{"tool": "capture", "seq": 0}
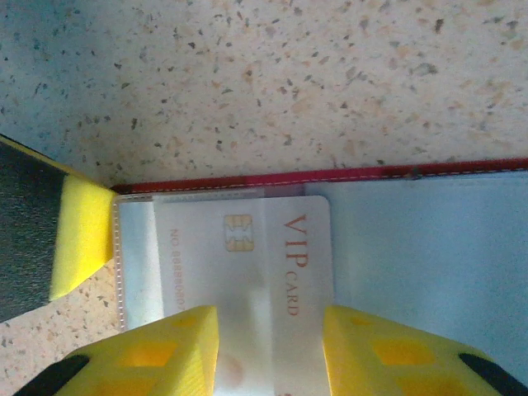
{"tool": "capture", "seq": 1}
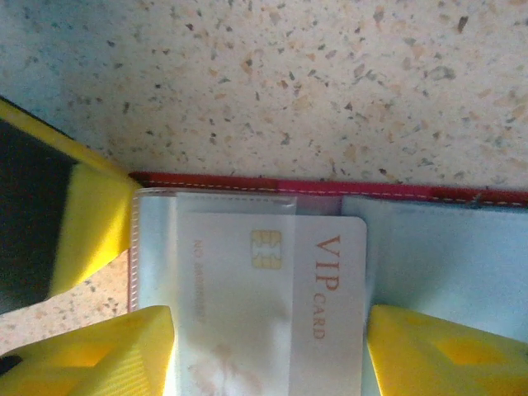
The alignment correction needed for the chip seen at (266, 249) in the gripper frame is 0 cm to the left and 2 cm up.
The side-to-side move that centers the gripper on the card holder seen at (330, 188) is 2 cm to the right.
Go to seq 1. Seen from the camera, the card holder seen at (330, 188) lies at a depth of 10 cm.
